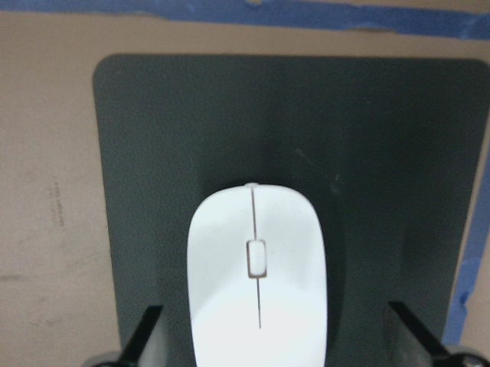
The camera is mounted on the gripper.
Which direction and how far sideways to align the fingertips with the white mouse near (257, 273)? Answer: 0.7 cm left
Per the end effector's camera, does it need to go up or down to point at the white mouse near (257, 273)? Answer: up
